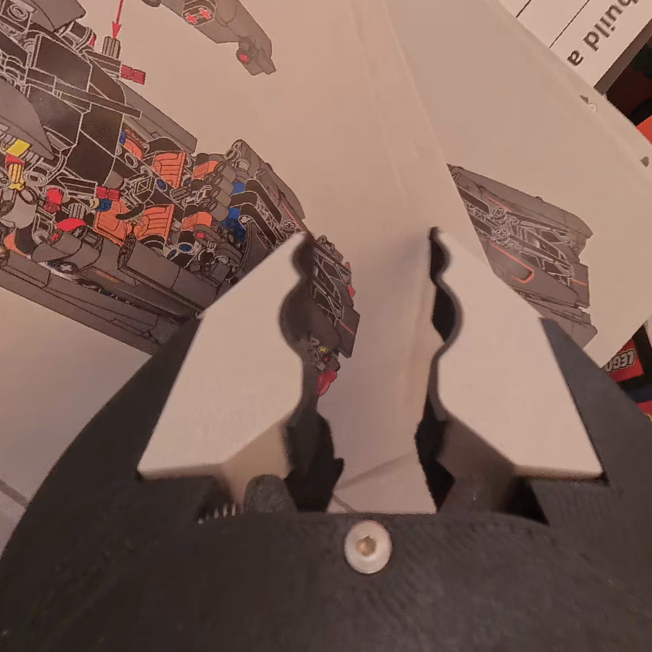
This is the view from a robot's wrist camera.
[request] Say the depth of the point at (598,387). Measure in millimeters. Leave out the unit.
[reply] 72
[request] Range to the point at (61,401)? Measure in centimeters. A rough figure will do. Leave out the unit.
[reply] 14
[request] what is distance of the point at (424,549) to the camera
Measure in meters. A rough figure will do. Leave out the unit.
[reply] 0.05
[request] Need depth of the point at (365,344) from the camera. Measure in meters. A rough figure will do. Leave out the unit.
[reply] 0.16
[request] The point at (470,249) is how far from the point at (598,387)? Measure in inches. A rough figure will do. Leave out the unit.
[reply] 3
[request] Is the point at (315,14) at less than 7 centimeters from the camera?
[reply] no
